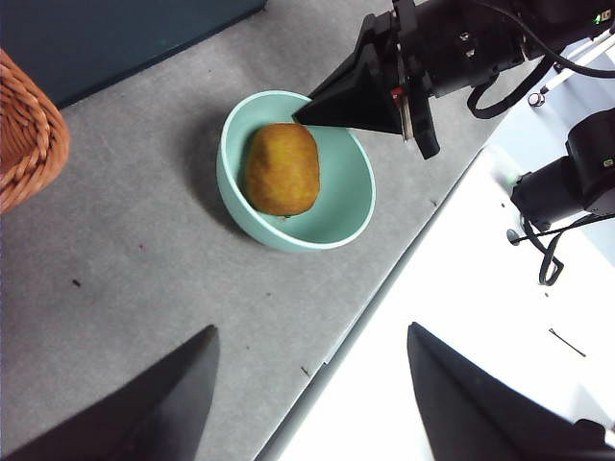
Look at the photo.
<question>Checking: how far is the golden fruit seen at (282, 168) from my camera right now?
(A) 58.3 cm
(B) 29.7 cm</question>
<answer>B</answer>
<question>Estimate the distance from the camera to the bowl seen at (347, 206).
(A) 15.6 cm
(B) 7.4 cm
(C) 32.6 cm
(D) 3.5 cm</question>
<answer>C</answer>
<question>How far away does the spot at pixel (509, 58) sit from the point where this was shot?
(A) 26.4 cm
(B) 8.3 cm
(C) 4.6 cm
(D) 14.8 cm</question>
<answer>A</answer>
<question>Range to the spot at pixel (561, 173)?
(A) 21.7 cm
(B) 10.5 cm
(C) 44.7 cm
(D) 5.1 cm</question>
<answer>C</answer>
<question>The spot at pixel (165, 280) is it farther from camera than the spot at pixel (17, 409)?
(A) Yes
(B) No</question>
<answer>A</answer>
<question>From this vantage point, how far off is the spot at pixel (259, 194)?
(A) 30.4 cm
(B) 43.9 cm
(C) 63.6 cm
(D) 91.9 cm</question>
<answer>A</answer>
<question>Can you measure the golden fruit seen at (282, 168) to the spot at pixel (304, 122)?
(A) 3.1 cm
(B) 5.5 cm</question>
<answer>B</answer>
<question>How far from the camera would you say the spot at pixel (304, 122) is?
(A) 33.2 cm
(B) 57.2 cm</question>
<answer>A</answer>
